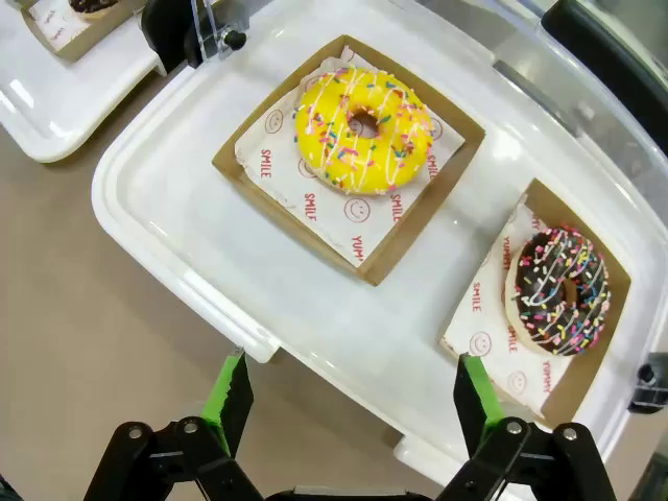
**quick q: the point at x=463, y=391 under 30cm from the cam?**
yes

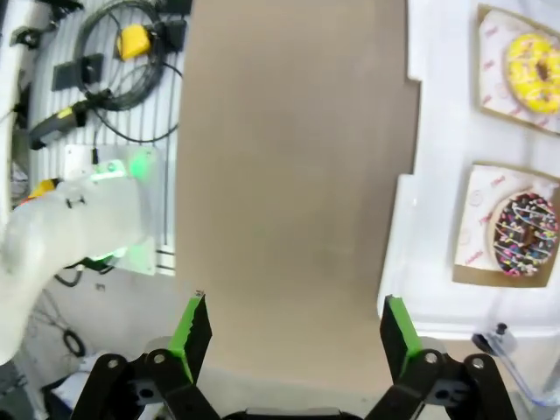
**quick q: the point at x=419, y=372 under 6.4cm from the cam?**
no

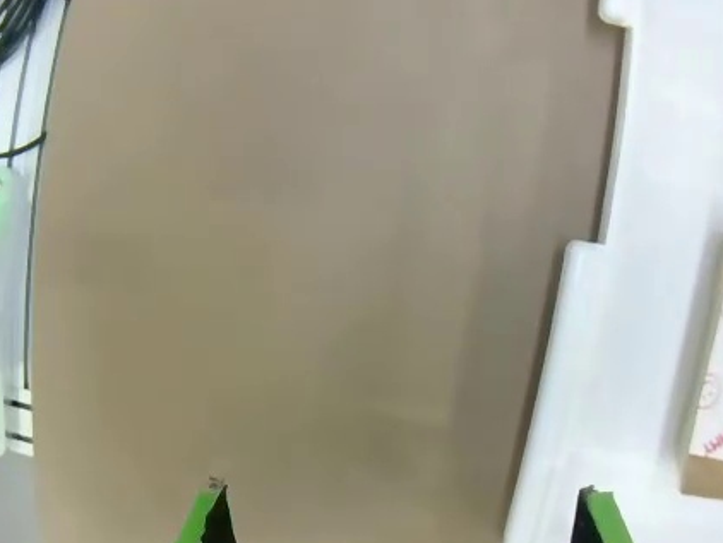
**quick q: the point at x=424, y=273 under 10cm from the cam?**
no

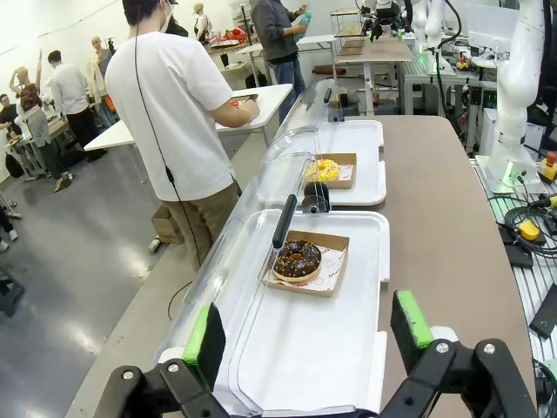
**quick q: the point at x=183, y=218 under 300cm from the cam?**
yes

